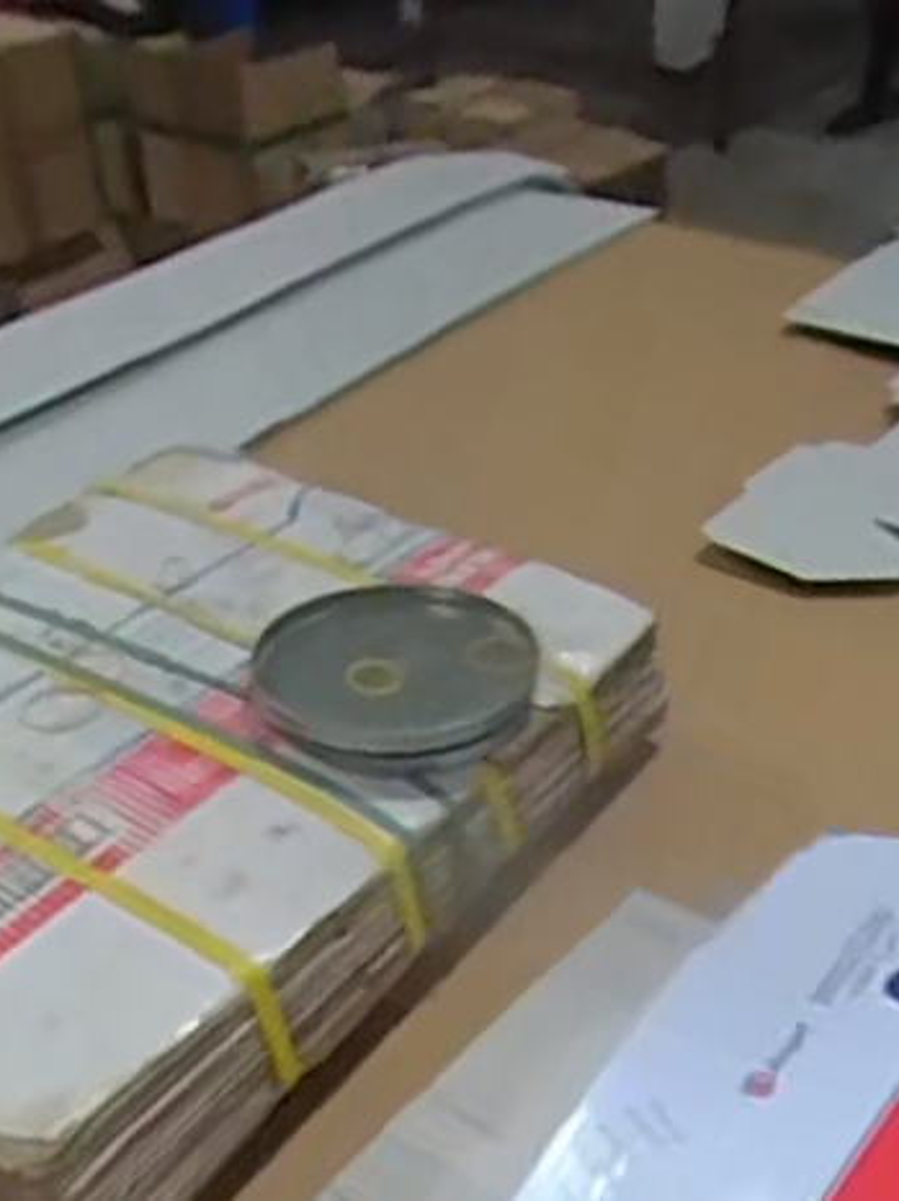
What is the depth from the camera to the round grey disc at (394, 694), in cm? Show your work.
Edge pixels: (248, 678), (539, 678)
Physical size parallel to the image plane ≈ 17.4 cm
Apparent size = 539 - 248 = 291 px
Focal length ≈ 1460 px
Depth = focal length · physical size / apparent size = 1460 · 17.4 / 291 = 87.3 cm
